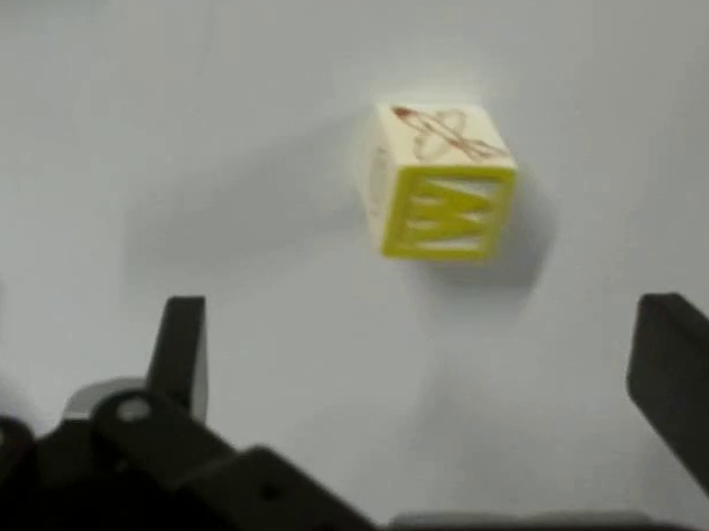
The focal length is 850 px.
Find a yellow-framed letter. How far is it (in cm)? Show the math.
Pixel: (449, 189)
Edge pixels: (436, 262), (444, 103)
Size in the image = √((444 − 436)² + (262 − 103)²) = 159 px
Real size ≈ 4.4 cm
Depth = focal length × real size / size in the image = 850 × 4.4 / 159 = 23.5 cm
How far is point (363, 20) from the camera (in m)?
0.217
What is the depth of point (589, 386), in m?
0.317
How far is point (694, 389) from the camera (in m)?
0.137
